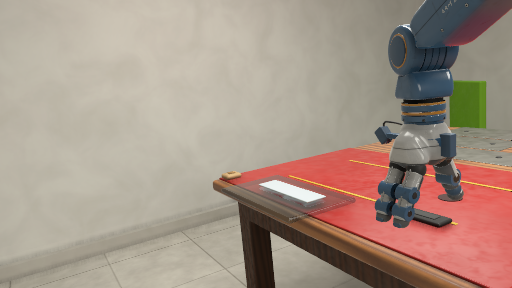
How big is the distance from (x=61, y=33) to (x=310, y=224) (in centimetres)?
235.9

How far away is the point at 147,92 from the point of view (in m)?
3.004

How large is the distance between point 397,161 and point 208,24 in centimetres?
290.8

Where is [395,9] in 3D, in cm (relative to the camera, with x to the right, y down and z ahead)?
(154.5, -148.9, 429.1)

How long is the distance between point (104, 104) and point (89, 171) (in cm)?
50.4

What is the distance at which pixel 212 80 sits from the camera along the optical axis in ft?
10.724

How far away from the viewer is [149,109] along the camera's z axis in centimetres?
302.4

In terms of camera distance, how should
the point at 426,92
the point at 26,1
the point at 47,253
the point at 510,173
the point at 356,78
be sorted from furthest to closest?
the point at 356,78 → the point at 47,253 → the point at 26,1 → the point at 510,173 → the point at 426,92

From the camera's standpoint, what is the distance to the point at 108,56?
2835 millimetres

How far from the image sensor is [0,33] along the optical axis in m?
2.493

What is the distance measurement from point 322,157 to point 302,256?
0.881 m

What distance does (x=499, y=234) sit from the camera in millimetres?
936

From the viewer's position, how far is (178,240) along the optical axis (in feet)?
9.810

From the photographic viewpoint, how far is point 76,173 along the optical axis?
280.3 centimetres

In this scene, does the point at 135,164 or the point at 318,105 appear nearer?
the point at 135,164

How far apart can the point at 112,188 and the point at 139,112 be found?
24.13 inches

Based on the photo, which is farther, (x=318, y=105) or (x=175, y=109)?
(x=318, y=105)

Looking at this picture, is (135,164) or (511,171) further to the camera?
(135,164)

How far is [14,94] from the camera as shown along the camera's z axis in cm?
256.4

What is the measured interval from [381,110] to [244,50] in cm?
182.9

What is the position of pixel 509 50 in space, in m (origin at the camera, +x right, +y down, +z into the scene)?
(2.526, -0.932, 3.862)

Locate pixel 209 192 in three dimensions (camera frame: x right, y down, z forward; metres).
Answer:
(-0.403, 0.420, 3.356)

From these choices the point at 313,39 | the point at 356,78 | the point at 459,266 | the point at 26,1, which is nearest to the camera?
the point at 459,266
